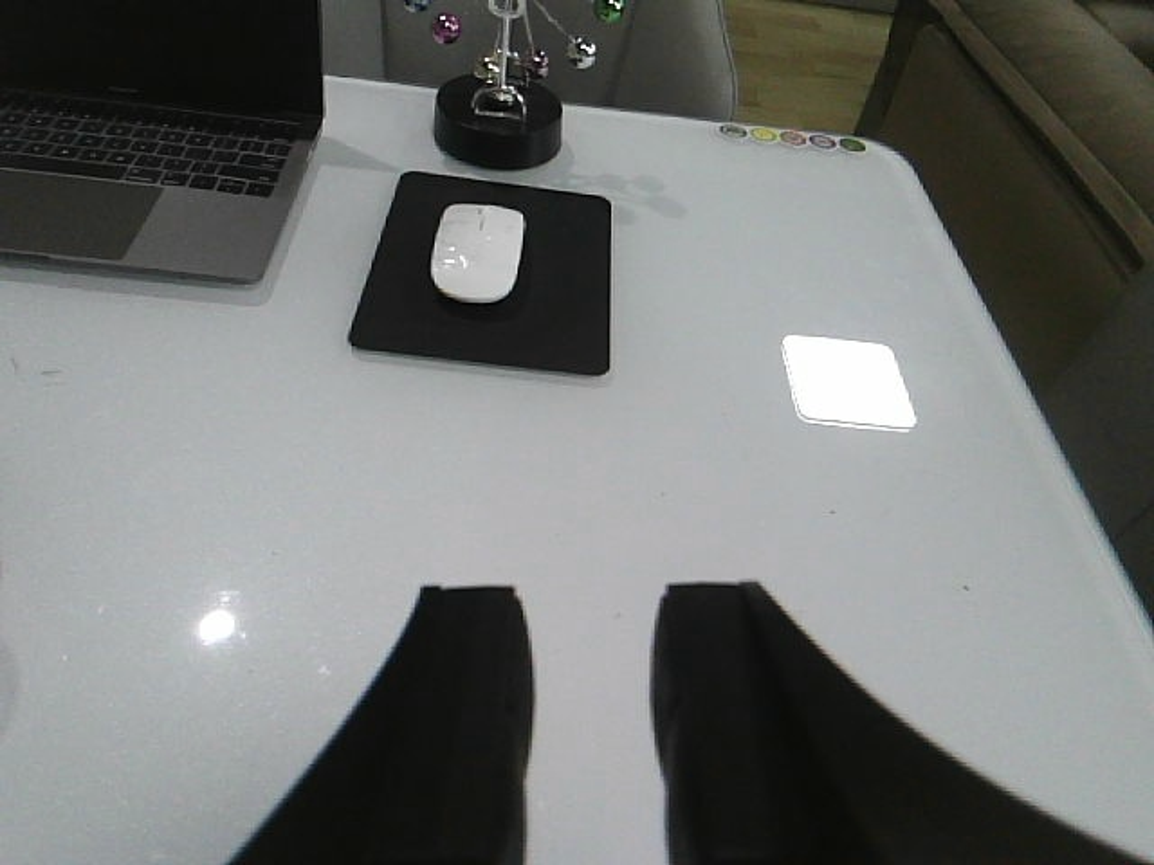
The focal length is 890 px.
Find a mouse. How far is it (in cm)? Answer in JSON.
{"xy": [475, 262], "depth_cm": 58.6}
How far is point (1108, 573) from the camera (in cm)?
49.7
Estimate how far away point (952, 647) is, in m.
0.450
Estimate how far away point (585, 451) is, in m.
0.510
